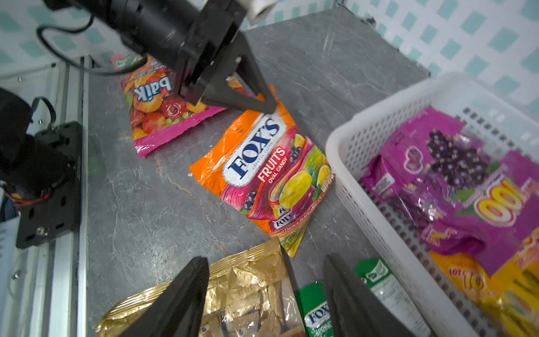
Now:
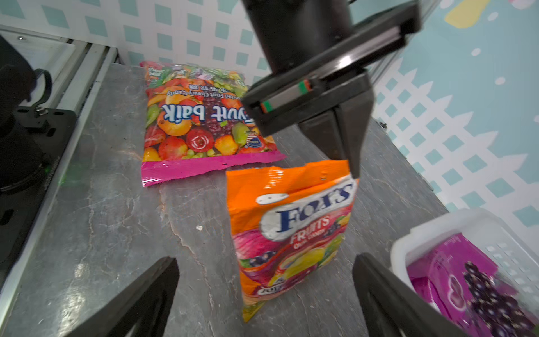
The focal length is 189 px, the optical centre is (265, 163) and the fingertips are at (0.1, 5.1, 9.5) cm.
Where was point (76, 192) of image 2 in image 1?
[99, 176]
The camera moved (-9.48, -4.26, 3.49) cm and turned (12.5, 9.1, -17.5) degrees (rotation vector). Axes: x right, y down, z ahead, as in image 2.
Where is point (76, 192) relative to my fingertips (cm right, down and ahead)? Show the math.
In image 1: (99, 176)
Lens distortion: small
With the camera's turn undone = (99, 176) rotated by (-12.5, -9.1, 17.5) degrees = (33, 158)
Parallax in x = 33 - 76 = -43 px
Pixels from centre = 33 - 265 = -232 px
Depth = (focal length * move right - pixels from centre * move ahead) / parallax = (189 * (-9.48) - (-232) * 3.49) / (-43) = (-1791.72 - (-809.68)) / (-43) = -982.04 / (-43) = 22.8 cm
Right of the camera ≈ -22.9 cm
Down from the camera ≈ 3.3 cm
From the fingertips = (right, down, depth) - fingertips = (-22.9, 3.3, 22.8) - (0.1, 5.1, 9.5) = (-23.0, -1.8, 13.3) cm
Between the fingers? no
